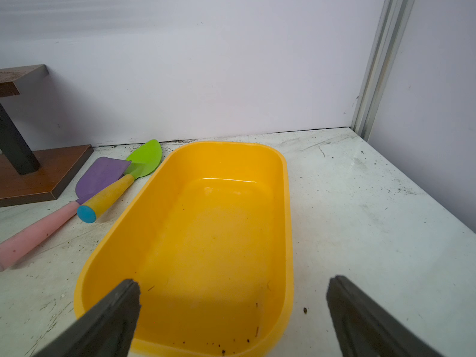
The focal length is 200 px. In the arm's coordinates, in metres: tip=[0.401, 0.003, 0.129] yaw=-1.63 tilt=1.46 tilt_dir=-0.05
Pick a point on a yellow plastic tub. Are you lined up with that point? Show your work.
Yellow plastic tub: at (200, 237)
Going straight down, the gripper lands: below the image
Error right in the image ≈ -0.047 m
Error up in the image ≈ 0.124 m
Image right, in the arm's axes = (cos(yaw), sin(yaw)) = (cos(-1.63), sin(-1.63)) = (-0.059, -0.998)
Image up, in the arm's axes = (-sin(yaw), cos(yaw)) = (0.998, -0.059)
Move = error right · image right + error up · image up = -0.047 · (-0.059, -0.998) + 0.124 · (0.998, -0.059) = (0.127, 0.040) m
Target = tip + move = (0.401, 0.003) + (0.127, 0.040) = (0.528, 0.043) m
Distance to move = √(0.127² + 0.040²) = 0.133 m
Lined up (within 0.02 m)? 0.133 ≥ 0.02, so no
